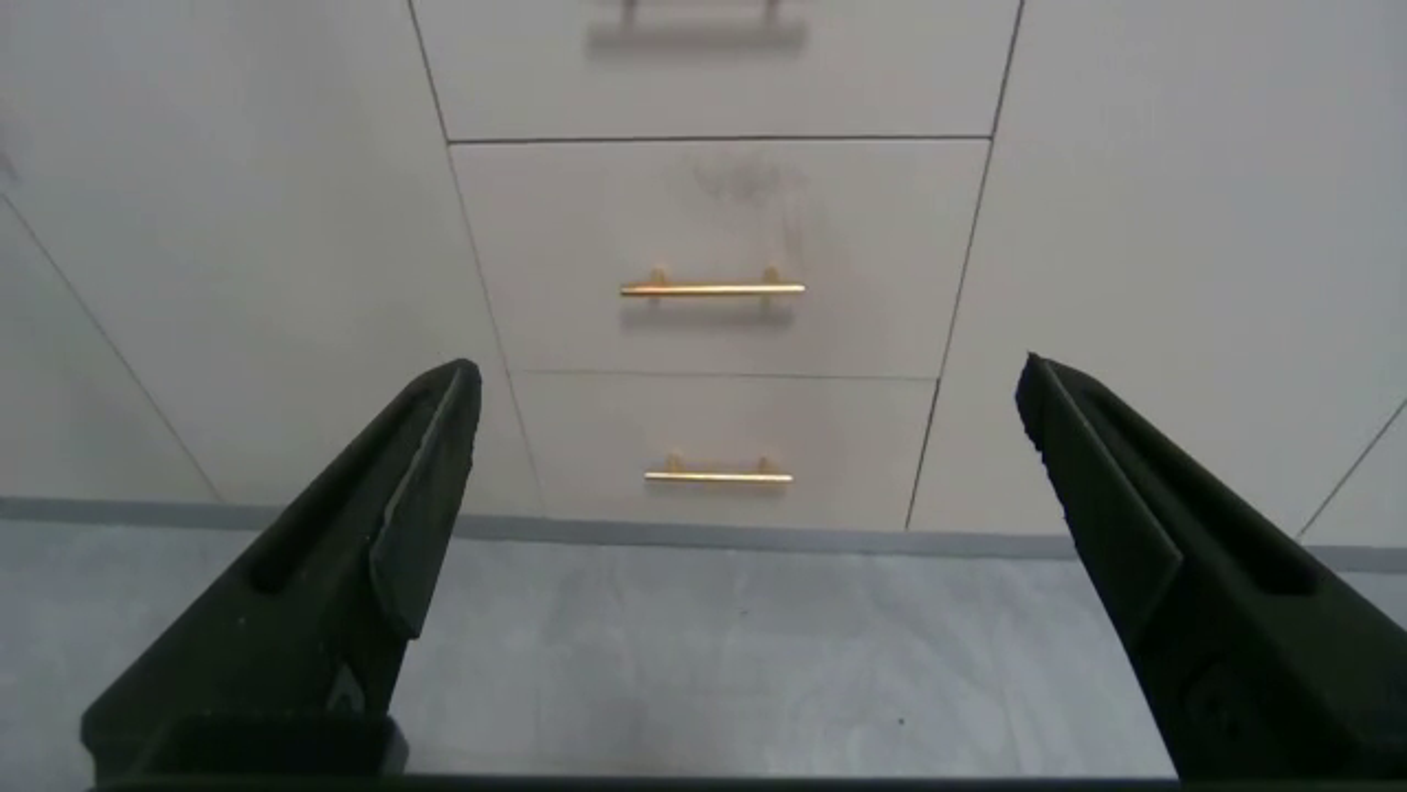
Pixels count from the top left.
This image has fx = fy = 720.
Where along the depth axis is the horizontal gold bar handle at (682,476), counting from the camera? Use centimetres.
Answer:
70.5 cm
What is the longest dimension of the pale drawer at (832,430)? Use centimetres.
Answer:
38.6 cm
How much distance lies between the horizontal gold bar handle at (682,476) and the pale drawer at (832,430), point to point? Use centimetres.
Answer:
15.2 cm
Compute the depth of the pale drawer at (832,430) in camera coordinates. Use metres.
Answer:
0.675 m
